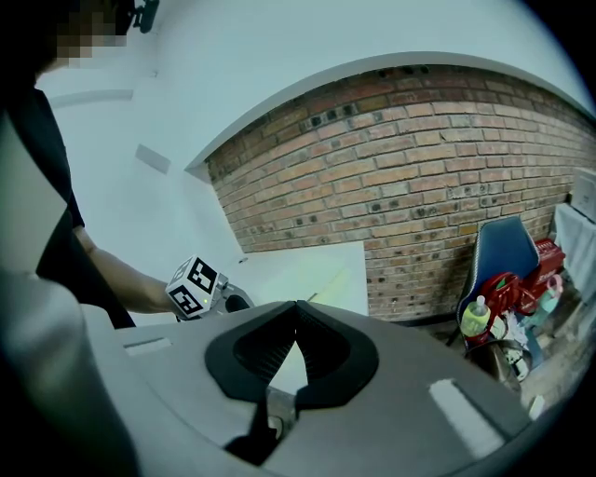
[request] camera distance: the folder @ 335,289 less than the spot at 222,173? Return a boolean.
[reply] True
